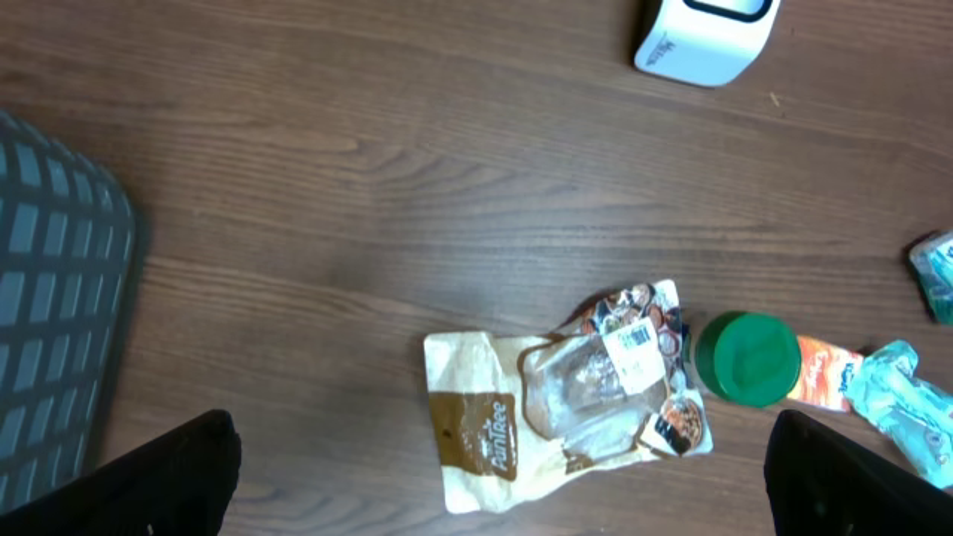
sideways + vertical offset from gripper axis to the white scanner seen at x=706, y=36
right: 7.0 inches / up: 2.8 inches

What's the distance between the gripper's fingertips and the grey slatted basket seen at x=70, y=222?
approximately 11.7 inches

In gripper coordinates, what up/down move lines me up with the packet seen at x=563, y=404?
down: 7.6 inches

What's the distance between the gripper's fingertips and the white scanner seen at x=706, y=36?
approximately 15.5 inches

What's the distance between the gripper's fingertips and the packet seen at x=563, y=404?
approximately 12.0 inches

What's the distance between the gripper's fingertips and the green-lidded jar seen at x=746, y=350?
approximately 12.0 inches

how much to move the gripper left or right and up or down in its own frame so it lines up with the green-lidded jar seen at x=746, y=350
right: 7.3 inches / down: 4.9 inches

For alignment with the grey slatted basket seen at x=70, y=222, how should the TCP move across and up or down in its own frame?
left: 9.1 inches / down: 0.9 inches

